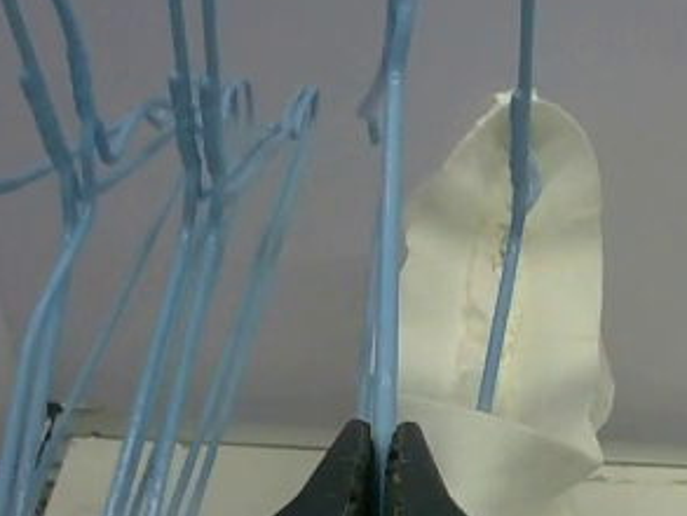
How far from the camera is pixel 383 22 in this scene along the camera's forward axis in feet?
1.796

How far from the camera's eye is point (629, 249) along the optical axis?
0.639m

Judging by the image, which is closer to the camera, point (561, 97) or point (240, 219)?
point (561, 97)

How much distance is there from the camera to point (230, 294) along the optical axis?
0.708 m

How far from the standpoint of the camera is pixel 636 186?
60.9 cm

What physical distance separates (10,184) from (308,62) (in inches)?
8.91

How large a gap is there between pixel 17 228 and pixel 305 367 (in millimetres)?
237

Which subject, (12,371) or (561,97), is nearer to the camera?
(561,97)

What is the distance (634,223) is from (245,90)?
27.8 centimetres

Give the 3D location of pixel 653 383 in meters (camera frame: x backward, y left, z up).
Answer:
(-0.716, -0.251, -0.101)

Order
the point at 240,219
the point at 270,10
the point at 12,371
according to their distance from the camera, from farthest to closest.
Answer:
the point at 12,371
the point at 240,219
the point at 270,10

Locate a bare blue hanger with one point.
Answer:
(390, 118)

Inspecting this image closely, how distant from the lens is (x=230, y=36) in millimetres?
566

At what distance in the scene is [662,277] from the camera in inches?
25.74

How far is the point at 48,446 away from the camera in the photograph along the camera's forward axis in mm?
742

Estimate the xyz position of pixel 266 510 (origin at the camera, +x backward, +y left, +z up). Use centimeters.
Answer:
(-68.2, 5.8, -19.0)

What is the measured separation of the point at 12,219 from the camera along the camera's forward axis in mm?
685

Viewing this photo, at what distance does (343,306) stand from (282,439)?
0.136m
